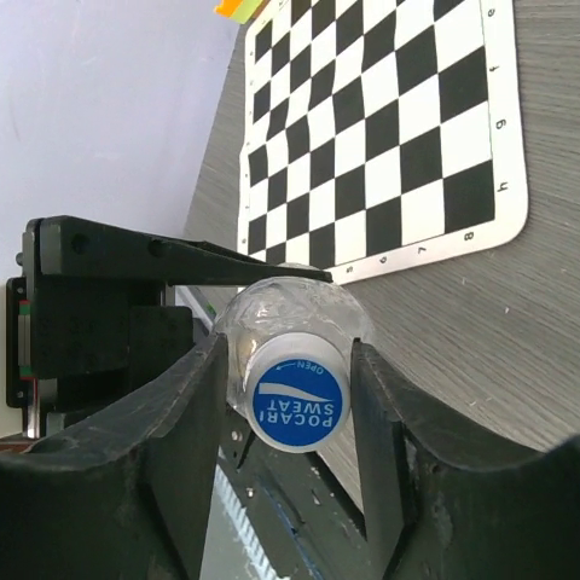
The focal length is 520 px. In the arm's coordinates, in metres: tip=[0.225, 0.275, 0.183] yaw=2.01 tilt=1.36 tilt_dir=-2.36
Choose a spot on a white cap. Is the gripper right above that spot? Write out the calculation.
White cap: at (295, 386)
Spot straight below the gripper: (285, 350)
Offset right in the picture ≈ 0.007 m
Offset up in the picture ≈ -0.011 m
Picture right, in the arm's axes = (cos(yaw), sin(yaw)) = (cos(2.01), sin(2.01)) = (-0.425, 0.905)
Picture up, in the arm's axes = (-sin(yaw), cos(yaw)) = (-0.905, -0.425)
Move = offset right * picture right + offset up * picture up = 0.007 * (-0.425, 0.905) + (-0.011) * (-0.905, -0.425) = (0.007, 0.011) m
Target = tip + move = (0.225, 0.275) + (0.007, 0.011) = (0.232, 0.286) m
Length of the move = sqrt(0.007^2 + 0.011^2) = 0.013 m
Lined up (within 0.02 m)? 0.013 < 0.02, so yes
